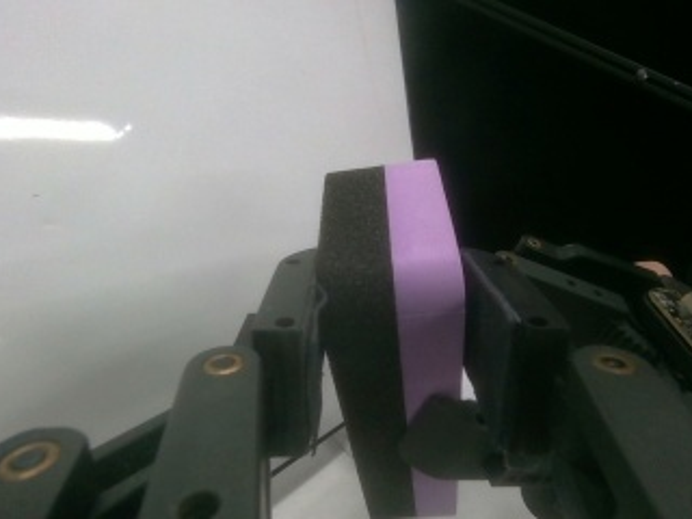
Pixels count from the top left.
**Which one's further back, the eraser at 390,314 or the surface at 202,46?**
The surface at 202,46

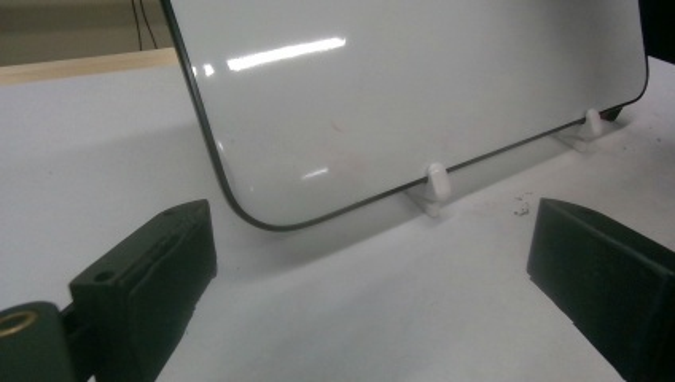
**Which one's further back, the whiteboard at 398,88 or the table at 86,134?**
The table

